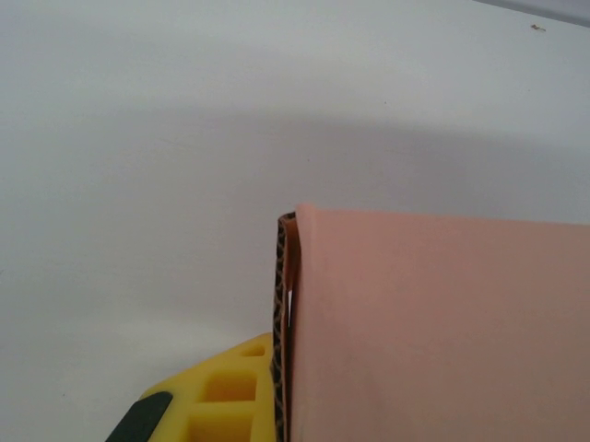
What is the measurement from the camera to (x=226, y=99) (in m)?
0.264

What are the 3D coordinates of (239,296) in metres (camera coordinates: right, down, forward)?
(-0.031, 0.045, 0.216)

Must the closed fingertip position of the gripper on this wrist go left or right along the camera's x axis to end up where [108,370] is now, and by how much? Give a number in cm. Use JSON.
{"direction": "left", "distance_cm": 9.6}

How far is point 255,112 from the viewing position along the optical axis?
10.47 inches

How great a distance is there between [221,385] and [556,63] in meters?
0.485

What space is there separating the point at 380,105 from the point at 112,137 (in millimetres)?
206

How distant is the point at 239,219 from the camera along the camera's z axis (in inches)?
9.18

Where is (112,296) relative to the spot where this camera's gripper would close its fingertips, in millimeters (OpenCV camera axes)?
(-101, 7, 105)

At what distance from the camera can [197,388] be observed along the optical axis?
65 millimetres

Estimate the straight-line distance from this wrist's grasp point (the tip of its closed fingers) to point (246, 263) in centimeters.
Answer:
13.5

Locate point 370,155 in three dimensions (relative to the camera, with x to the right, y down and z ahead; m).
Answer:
(0.061, -0.051, 0.280)

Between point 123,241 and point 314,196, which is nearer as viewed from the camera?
point 123,241

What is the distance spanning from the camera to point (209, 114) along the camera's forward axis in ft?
0.838

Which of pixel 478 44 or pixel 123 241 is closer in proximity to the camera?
pixel 123 241

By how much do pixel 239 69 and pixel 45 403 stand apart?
24.3 cm

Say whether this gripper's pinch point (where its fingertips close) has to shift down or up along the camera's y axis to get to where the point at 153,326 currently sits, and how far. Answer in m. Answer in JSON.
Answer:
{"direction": "down", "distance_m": 0.023}

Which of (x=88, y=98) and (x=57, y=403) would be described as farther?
(x=88, y=98)

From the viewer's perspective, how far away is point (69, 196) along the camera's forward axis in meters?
0.211

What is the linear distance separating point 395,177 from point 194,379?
241 millimetres

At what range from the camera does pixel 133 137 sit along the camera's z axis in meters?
0.234

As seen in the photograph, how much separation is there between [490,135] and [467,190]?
0.070 meters

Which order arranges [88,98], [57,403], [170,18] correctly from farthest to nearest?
[170,18]
[88,98]
[57,403]

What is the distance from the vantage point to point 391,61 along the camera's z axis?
1.065ft

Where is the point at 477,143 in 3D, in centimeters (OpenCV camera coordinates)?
(16.4, -6.8, 31.6)

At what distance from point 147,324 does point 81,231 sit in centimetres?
6.6

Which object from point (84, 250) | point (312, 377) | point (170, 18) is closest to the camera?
point (312, 377)

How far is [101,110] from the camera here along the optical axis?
0.235 m
